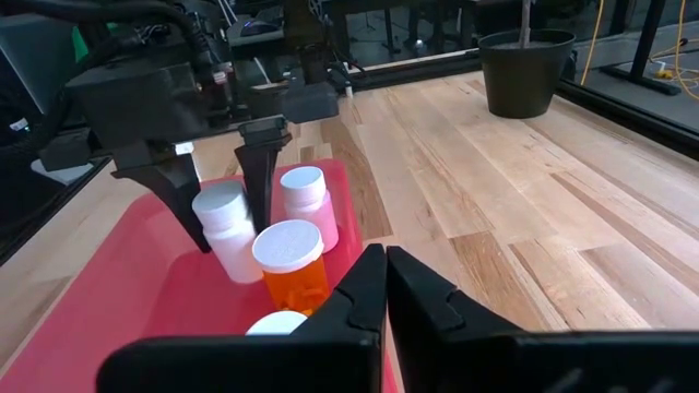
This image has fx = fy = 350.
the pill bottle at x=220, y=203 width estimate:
3.1 cm
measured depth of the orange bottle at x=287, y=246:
22.8 cm
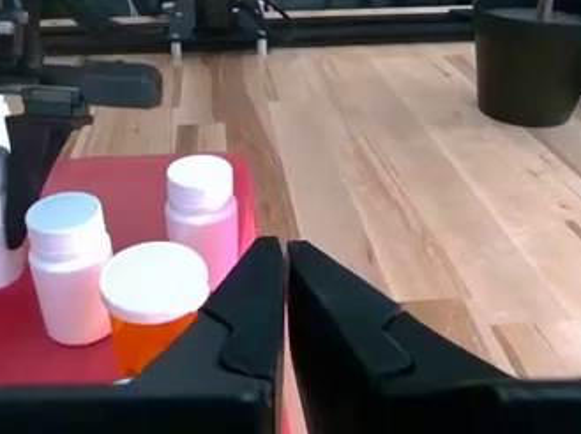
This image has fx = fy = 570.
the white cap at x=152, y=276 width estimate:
4.4 cm
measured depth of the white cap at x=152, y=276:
24.1 cm
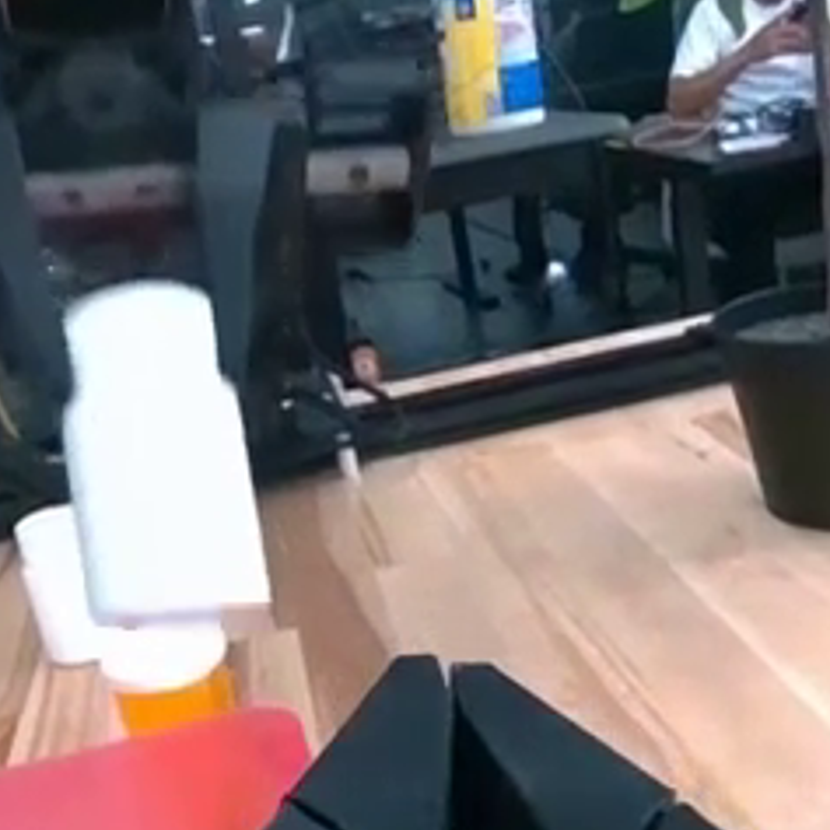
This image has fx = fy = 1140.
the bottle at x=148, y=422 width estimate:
3.8 cm
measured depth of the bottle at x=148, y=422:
24.4 cm
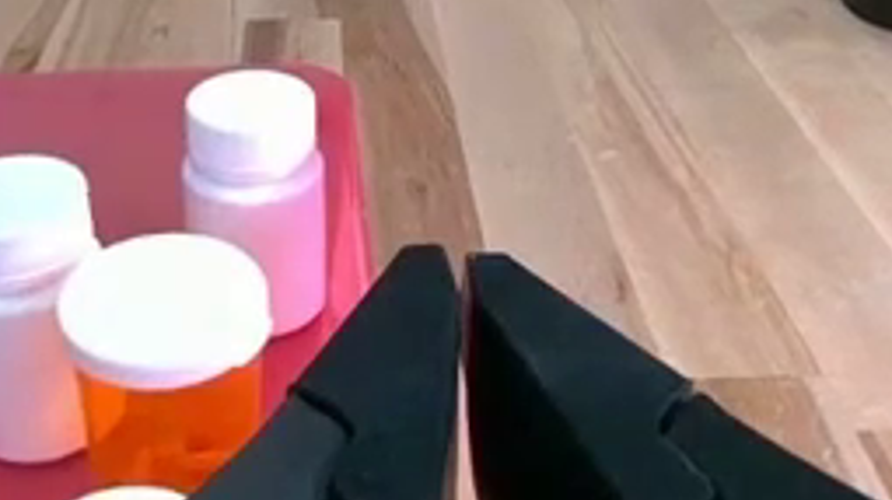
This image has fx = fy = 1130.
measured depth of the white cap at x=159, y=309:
24.2 cm
